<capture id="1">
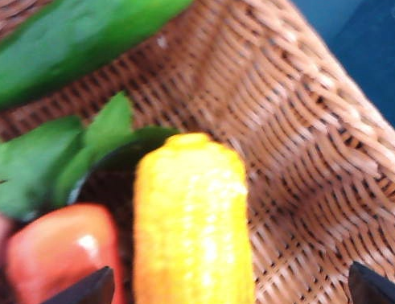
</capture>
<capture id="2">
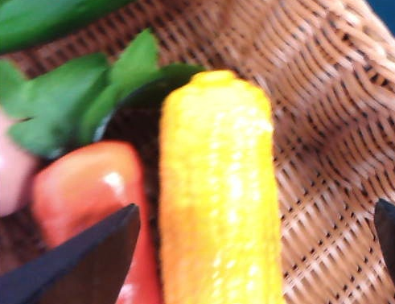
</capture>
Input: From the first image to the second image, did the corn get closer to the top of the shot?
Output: yes
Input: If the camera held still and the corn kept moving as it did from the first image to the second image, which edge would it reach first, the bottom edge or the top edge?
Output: the top edge
